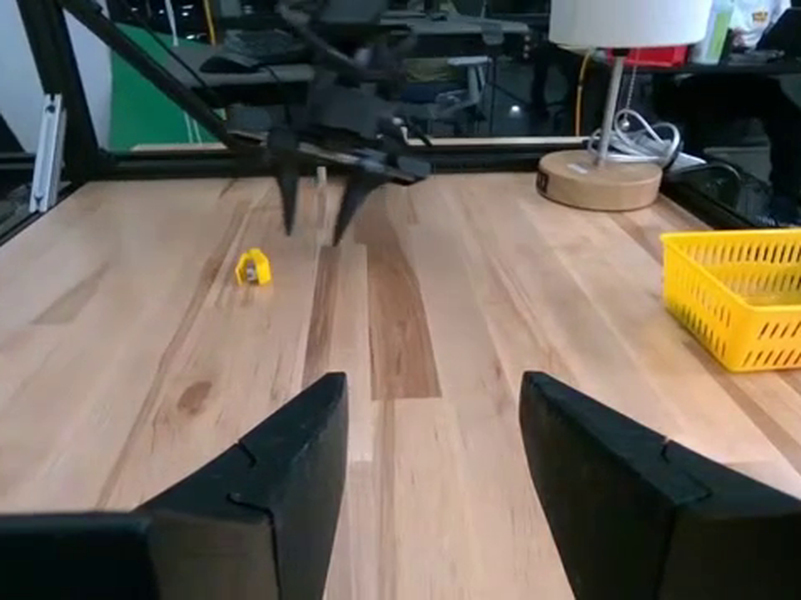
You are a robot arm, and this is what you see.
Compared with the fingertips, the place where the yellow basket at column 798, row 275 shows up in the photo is higher.
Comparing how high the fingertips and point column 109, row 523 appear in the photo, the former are higher.
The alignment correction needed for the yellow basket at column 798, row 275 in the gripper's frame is 31.2 cm right and 7.5 cm down.
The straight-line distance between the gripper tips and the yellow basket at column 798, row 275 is 44.7 cm.
